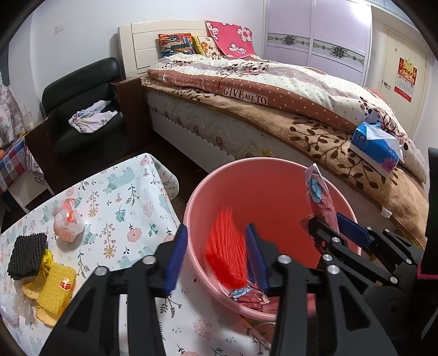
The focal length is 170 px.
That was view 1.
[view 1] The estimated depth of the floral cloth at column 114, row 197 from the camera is 9.4 inches.
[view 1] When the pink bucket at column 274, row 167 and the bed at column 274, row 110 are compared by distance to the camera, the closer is the pink bucket.
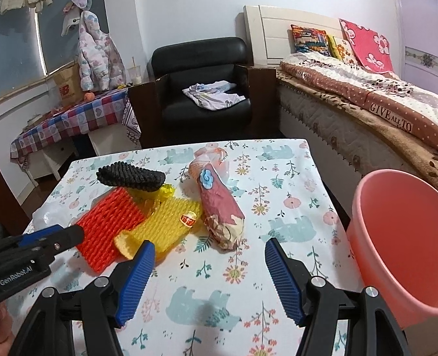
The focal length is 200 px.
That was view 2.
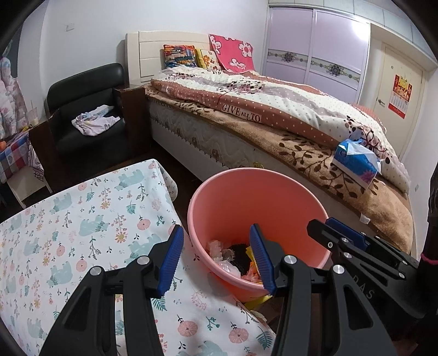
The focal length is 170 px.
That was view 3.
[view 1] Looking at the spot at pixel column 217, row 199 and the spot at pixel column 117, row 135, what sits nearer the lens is the spot at pixel column 217, row 199.
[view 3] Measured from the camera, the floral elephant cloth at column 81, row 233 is 8.3 inches away.
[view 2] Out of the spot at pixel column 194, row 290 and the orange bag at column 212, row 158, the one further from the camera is the orange bag at column 212, row 158.
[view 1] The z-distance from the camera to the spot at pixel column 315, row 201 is 5.7 inches.
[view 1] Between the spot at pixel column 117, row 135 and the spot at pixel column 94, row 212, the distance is 37.4 inches.
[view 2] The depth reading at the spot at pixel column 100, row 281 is 2.6 inches.
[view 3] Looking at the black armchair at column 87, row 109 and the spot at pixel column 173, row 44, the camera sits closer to the black armchair at column 87, row 109.
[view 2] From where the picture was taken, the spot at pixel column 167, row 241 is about 7.0 inches away.
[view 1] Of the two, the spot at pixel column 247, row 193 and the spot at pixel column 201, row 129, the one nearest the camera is the spot at pixel column 247, row 193.
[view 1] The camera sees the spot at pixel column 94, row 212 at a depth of 8.6 inches.
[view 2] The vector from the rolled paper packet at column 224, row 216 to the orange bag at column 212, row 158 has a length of 3.8 inches.
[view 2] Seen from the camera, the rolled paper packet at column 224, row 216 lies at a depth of 8.0 inches.
